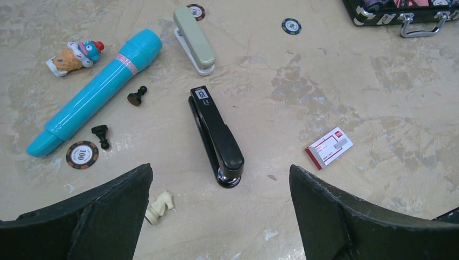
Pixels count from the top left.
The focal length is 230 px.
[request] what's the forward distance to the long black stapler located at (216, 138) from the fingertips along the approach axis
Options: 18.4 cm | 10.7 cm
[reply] 10.7 cm
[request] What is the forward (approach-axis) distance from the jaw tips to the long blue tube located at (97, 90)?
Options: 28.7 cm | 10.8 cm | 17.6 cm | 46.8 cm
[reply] 17.6 cm
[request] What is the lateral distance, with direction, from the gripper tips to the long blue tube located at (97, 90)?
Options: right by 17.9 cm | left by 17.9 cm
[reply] left by 17.9 cm
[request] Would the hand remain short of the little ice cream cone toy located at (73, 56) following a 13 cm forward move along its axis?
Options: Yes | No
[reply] Yes
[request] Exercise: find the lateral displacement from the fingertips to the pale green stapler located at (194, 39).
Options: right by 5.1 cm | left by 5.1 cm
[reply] left by 5.1 cm
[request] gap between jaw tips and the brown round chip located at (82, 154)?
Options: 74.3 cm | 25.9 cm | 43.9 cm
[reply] 25.9 cm
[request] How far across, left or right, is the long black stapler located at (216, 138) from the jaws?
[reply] Left by 1.2 cm.
